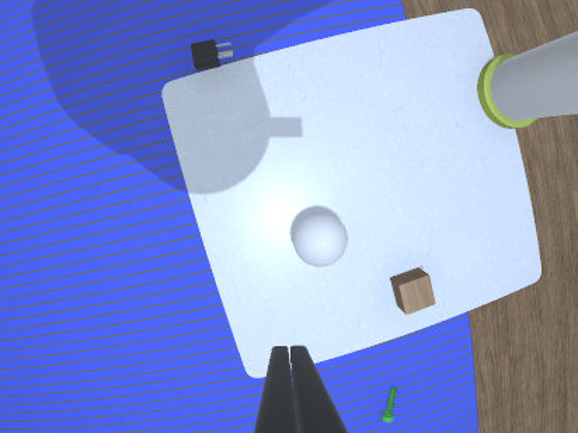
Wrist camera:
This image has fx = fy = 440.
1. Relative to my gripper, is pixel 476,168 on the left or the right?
right
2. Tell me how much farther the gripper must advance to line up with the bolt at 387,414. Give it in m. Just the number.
0.314
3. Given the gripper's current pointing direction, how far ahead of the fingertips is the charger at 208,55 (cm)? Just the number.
29.2
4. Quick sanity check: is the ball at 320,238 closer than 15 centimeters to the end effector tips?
No
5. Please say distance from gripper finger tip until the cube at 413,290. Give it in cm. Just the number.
33.1
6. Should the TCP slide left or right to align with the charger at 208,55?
left
